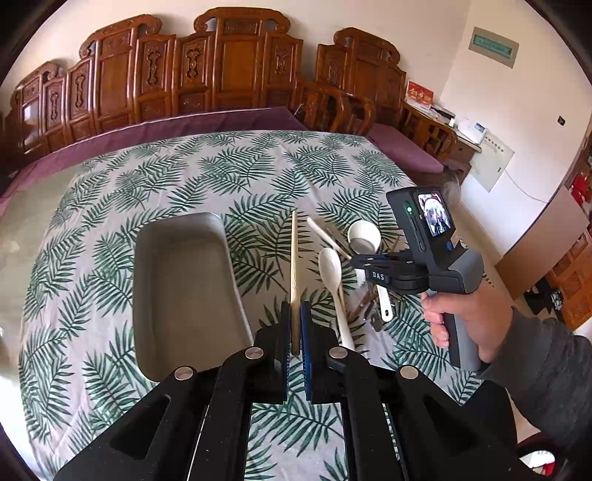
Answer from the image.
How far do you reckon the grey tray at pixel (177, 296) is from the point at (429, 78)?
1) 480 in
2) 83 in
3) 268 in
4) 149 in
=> 2
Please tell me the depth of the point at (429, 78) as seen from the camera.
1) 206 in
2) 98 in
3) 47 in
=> 3
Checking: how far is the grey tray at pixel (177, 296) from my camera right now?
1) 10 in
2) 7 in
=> 1
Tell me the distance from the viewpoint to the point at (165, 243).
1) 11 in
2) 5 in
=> 1
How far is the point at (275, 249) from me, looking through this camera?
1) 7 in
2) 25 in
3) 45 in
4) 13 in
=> 4
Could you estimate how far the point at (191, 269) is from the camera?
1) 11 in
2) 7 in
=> 1
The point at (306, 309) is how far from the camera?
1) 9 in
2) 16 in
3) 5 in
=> 3
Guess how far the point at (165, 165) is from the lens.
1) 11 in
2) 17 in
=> 2
